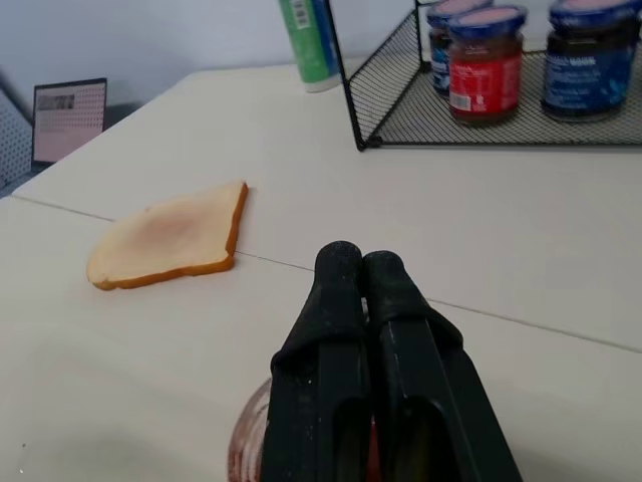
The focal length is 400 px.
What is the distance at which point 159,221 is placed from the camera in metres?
0.350

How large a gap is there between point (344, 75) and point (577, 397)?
27.4cm

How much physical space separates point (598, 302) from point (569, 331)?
24 mm

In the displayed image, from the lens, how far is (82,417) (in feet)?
0.747

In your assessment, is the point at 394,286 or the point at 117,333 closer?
the point at 394,286

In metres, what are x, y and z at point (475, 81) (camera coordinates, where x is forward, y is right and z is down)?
(0.316, 0.128, -0.128)

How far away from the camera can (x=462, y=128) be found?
0.347 m

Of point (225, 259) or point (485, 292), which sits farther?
point (225, 259)

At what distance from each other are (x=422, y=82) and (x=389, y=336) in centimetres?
43.4

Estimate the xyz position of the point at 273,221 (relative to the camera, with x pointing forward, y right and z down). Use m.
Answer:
(0.324, -0.035, -0.017)

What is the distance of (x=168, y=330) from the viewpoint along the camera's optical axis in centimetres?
26.2

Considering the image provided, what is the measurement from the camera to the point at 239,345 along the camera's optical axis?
236 mm

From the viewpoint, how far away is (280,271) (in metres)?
0.276

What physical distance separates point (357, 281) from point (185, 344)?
198 millimetres

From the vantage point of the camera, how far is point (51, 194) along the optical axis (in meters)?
0.495

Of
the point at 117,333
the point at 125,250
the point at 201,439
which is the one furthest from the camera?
the point at 125,250

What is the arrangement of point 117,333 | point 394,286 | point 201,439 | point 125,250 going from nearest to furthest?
point 394,286, point 201,439, point 117,333, point 125,250

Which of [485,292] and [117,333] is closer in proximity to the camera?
[485,292]

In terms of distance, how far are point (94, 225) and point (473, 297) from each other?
36.5cm

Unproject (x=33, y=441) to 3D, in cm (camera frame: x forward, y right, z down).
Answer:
(22.4, -16.1, 11.3)

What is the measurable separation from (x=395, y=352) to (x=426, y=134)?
32.7cm

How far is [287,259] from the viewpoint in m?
0.284

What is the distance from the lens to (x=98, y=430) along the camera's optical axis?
21.8 cm
